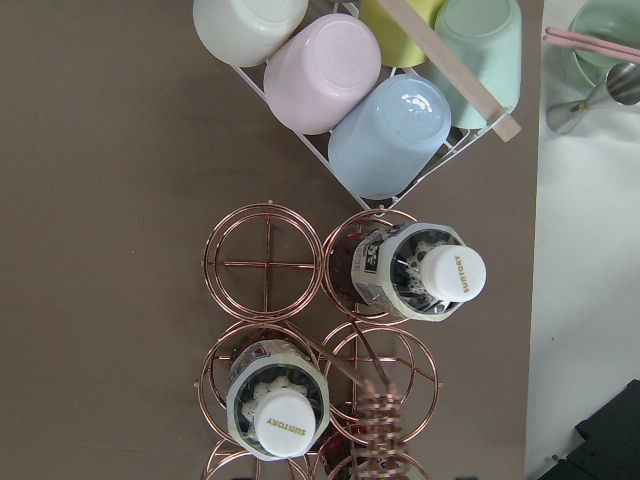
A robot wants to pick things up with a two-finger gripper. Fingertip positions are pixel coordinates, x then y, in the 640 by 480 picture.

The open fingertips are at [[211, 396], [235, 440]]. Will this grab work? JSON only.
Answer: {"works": false, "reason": "blocked"}

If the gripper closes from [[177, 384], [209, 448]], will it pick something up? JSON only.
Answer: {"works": false, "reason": "misses"}

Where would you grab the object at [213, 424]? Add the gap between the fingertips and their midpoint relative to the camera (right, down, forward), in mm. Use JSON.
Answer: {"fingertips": [[184, 386], [236, 427]], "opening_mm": 60, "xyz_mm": [-99, 148, 420]}

